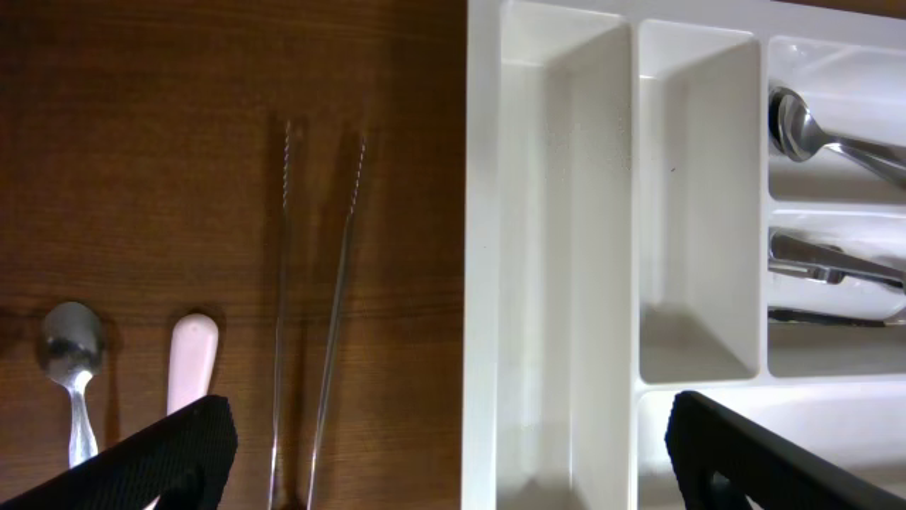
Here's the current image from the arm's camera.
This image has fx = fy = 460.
**If the thin metal utensil at 350,214 were shoved straight toward the spoon at 71,349, which way would it slide in the camera's view, right or left?**
Left

**Turn the picture a quarter turn counterclockwise: would the spoon at 71,349 be above or below the thin metal utensil at 350,214?**
Below

